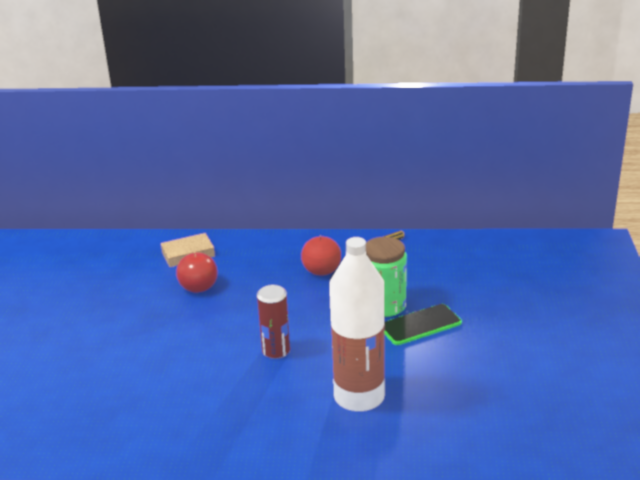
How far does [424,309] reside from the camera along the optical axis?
1.82 meters

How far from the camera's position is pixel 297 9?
2661 millimetres

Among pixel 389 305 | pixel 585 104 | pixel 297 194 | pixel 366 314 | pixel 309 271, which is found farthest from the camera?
pixel 297 194

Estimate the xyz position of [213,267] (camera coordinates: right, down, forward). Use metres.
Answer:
(-0.217, 0.056, 1.895)

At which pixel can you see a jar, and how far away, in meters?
(390, 270), 1.759 meters

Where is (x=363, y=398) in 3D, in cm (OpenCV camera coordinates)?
(7.4, 26.9, 157.6)

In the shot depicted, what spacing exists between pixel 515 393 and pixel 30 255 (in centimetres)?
111.0

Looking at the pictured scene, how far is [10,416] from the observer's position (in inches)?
63.48

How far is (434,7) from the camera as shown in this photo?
3.95 meters

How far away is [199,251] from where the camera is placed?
201.6 centimetres

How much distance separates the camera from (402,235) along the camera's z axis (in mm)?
2060

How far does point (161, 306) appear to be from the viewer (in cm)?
188.1

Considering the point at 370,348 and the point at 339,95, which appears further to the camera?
the point at 339,95

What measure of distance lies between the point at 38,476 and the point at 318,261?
2.299ft

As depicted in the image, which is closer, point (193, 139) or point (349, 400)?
point (349, 400)

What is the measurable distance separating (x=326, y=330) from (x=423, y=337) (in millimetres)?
186

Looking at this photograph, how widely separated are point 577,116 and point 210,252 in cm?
88.3

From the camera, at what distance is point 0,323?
72.91 inches

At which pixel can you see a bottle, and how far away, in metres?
(357, 330), 1.501 metres
